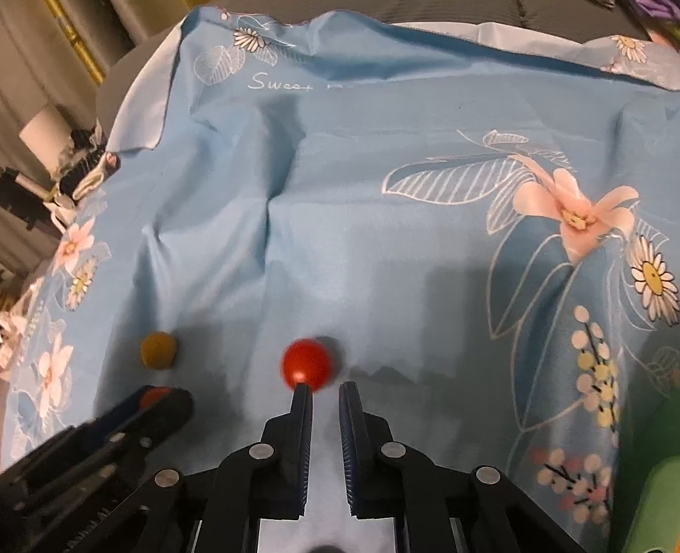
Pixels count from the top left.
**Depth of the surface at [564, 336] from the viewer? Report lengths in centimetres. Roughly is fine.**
11 cm

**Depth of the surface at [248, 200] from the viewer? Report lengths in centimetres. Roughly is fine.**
20 cm

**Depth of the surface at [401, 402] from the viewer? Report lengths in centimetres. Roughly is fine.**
14 cm

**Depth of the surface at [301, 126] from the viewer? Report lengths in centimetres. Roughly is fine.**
30 cm

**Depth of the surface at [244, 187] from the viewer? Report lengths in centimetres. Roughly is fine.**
21 cm

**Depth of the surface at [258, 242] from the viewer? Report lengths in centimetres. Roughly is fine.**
20 cm

